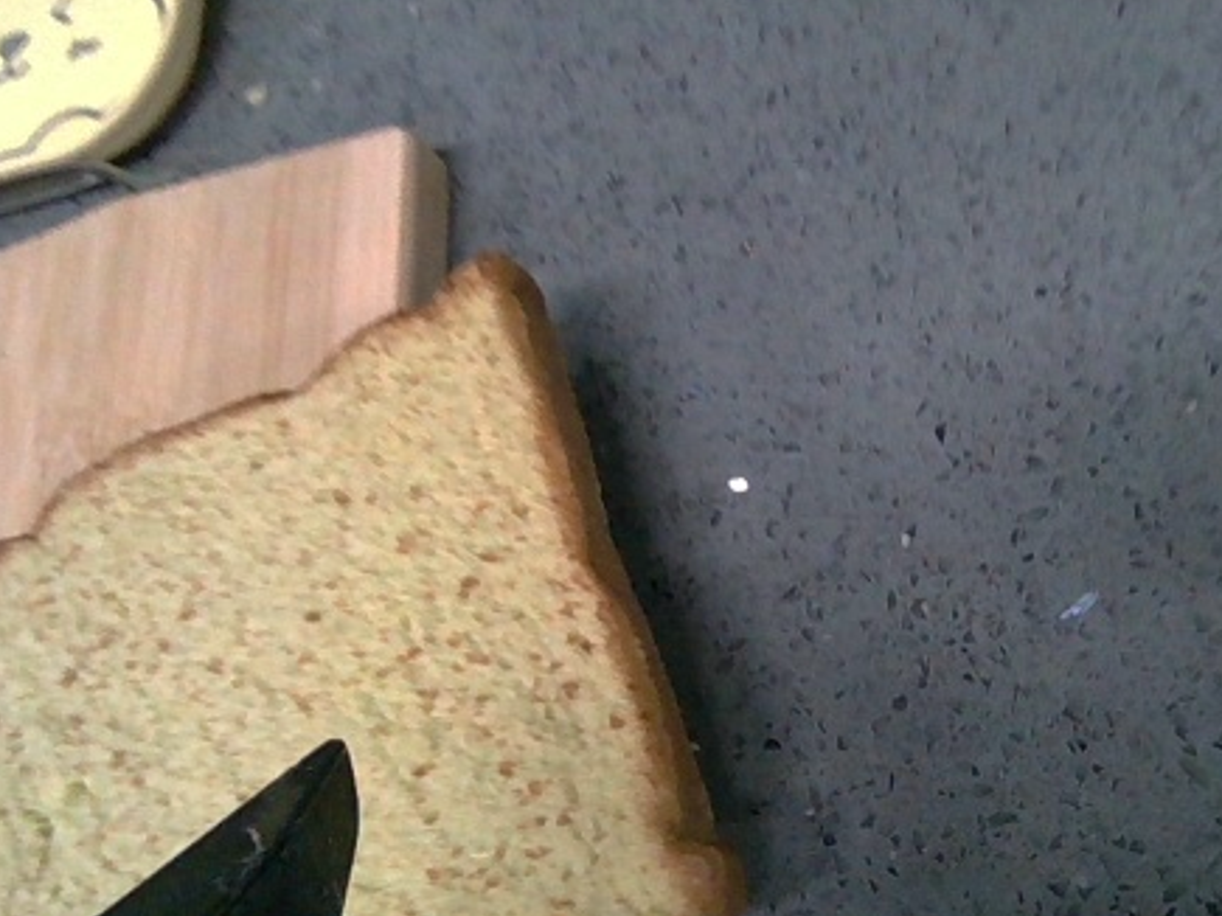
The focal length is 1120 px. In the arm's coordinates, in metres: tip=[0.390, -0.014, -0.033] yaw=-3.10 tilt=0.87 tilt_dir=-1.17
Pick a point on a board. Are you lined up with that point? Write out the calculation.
Board: pixel (88, 341)
Going straight down, the gripper lands at: (953, 802)
Error right in the picture ≈ -0.176 m
Error up in the picture ≈ 0.095 m
Picture right, in the arm's axes = (cos(yaw), sin(yaw)) = (cos(-3.10), sin(-3.10)) = (-0.999, -0.042)
Picture up, in the arm's axes = (-sin(yaw), cos(yaw)) = (0.042, -0.999)
Move = error right × picture right + error up × picture up = -0.176 × (-0.999, -0.042) + 0.095 × (0.042, -0.999) = (0.180, -0.088) m
New position = tip + move = (0.390, -0.014) + (0.180, -0.088) = (0.570, -0.102) m
Length of the move = √(0.180² + (-0.088)²) = 0.200 m
Lined up (within 0.02 m)? 0.200 ≥ 0.02, so no
